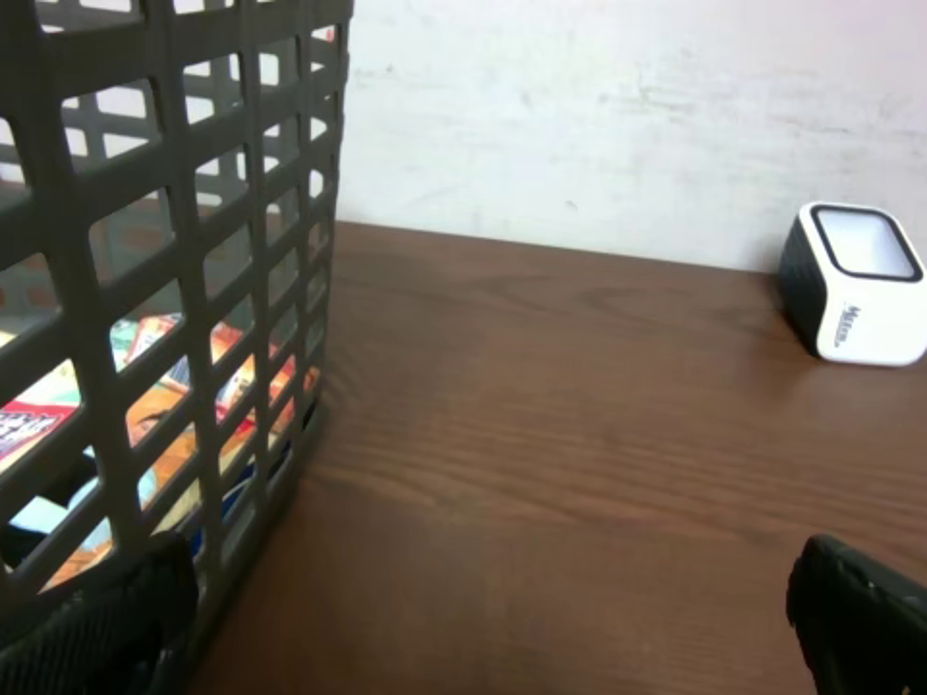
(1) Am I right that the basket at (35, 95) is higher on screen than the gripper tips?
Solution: yes
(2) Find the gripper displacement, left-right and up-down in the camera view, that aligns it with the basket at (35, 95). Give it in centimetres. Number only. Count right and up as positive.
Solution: [-7.0, 6.5]
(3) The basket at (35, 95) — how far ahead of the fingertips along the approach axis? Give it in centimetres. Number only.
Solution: 3.3
